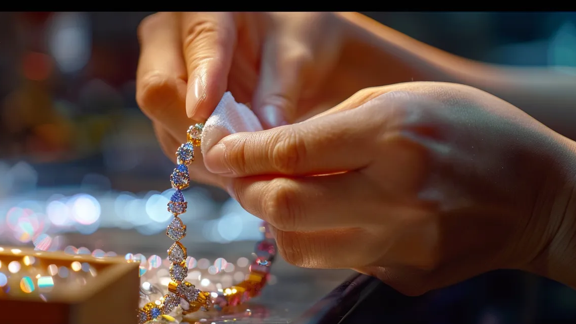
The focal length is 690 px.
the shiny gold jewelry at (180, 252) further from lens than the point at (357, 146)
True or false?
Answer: True.
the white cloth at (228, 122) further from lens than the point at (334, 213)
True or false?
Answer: True.
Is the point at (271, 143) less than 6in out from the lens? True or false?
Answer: False.
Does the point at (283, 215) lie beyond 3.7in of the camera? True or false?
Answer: True.
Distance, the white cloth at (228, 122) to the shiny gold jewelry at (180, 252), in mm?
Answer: Best guess: 50mm.
